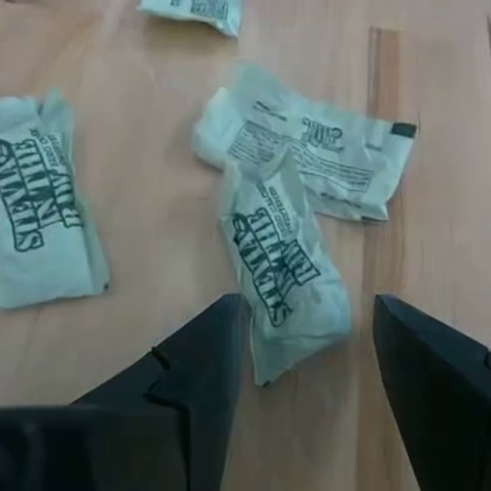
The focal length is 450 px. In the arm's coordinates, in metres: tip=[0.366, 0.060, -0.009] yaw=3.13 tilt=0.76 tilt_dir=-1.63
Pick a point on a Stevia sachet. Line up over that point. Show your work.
Stevia sachet: pixel (281, 278)
Spot straight below the gripper: (319, 318)
Error right in the image ≈ -0.009 m
Error up in the image ≈ 0.009 m
Image right, in the arm's axes = (cos(yaw), sin(yaw)) = (cos(3.13), sin(3.13)) = (-1.000, 0.012)
Image up, in the arm's axes = (-sin(yaw), cos(yaw)) = (-0.012, -1.000)
Move = error right * image right + error up * image up = -0.009 * (-1.000, 0.012) + 0.009 * (-0.012, -1.000) = (0.009, -0.009) m
Goal = tip + move = (0.366, 0.060) + (0.009, -0.009) = (0.375, 0.051) m
Distance to move = sqrt(0.009^2 + (-0.009)^2) = 0.013 m
Already lined up (within 0.02 m)? 0.013 < 0.02, so yes
